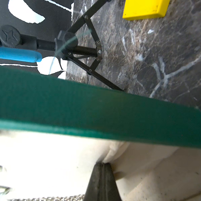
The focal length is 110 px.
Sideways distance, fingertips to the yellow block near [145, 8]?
right by 5.1 centimeters
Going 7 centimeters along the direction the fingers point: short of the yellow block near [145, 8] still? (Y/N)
Y
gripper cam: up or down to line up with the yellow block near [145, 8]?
up
